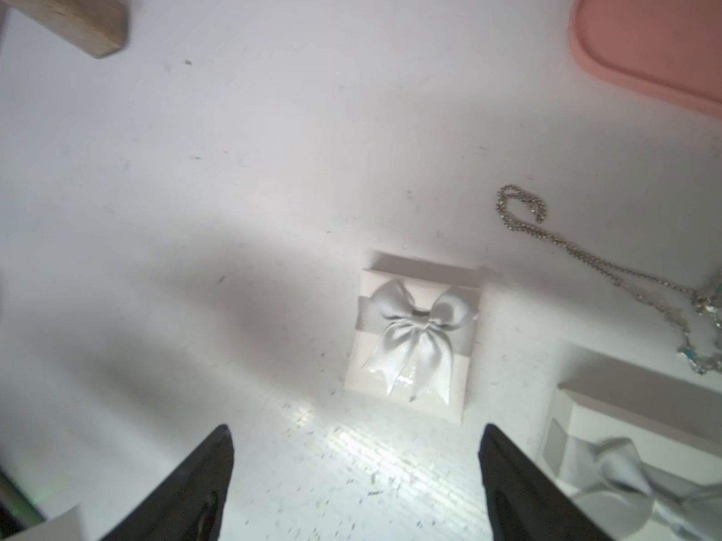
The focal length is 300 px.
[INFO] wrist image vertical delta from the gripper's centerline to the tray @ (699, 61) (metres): 0.107 up
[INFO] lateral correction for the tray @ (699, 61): right
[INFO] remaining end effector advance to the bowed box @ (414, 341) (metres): 0.081
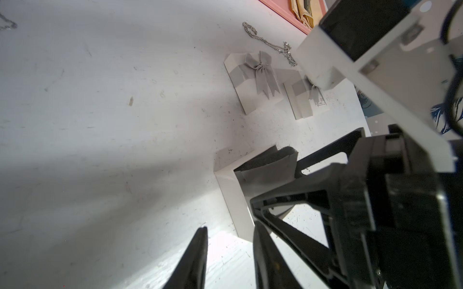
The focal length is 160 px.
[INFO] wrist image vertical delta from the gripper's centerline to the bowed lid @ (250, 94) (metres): 0.044 up
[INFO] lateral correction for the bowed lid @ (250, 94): right
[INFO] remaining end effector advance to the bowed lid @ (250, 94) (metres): 0.148
